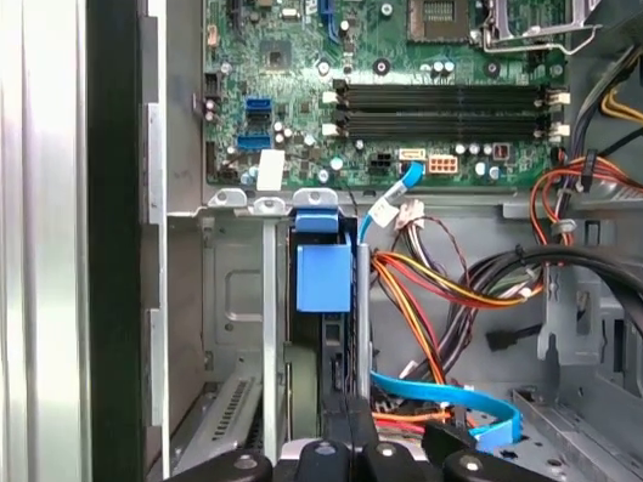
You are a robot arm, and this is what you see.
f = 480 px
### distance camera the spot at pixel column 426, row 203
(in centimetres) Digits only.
33.7

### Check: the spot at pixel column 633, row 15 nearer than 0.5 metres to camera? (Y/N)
Y.

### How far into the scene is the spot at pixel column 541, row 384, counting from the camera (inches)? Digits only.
13.8

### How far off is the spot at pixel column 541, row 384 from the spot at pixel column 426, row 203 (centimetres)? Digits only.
15.8

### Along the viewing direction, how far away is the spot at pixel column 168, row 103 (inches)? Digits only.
10.3

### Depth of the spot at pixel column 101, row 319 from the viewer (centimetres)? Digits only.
17.4

